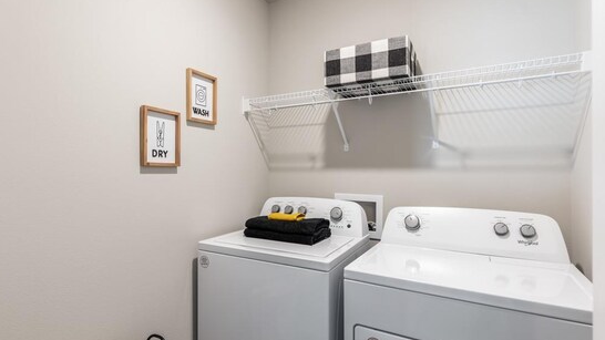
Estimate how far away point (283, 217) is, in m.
1.59
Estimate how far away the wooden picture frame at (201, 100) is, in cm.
160.9
